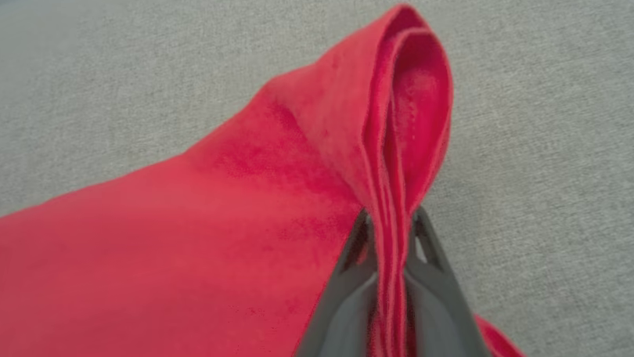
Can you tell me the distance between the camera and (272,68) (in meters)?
0.22

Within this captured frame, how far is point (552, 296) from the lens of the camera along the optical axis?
132 millimetres

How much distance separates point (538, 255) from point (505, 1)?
14.6 centimetres

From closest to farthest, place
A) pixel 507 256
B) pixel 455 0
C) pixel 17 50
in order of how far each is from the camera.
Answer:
1. pixel 507 256
2. pixel 455 0
3. pixel 17 50

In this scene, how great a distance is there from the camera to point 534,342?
0.13 metres

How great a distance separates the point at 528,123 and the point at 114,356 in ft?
0.63

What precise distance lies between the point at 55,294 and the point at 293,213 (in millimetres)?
98

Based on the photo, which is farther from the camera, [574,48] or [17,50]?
[17,50]

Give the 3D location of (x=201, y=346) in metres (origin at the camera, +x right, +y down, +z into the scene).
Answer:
(-0.040, 0.059, 0.142)

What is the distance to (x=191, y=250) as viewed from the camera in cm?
15.3

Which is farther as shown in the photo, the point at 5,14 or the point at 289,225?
the point at 5,14

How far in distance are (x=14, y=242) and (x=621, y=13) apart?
306mm

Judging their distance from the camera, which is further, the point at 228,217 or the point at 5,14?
the point at 5,14

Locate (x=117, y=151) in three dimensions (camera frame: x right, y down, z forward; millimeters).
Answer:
(-103, -14, 218)

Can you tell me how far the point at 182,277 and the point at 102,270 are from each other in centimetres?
3.5

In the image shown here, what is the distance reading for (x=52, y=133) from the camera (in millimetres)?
238

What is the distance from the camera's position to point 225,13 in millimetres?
251

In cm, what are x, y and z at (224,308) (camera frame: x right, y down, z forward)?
(-3.3, 4.7, 14.3)

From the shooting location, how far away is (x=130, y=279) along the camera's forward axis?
6.09 inches

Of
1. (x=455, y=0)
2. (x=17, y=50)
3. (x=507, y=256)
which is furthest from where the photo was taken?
(x=17, y=50)

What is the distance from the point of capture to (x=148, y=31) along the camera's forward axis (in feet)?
0.86

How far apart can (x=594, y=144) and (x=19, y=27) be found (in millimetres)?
392

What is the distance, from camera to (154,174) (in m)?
0.18
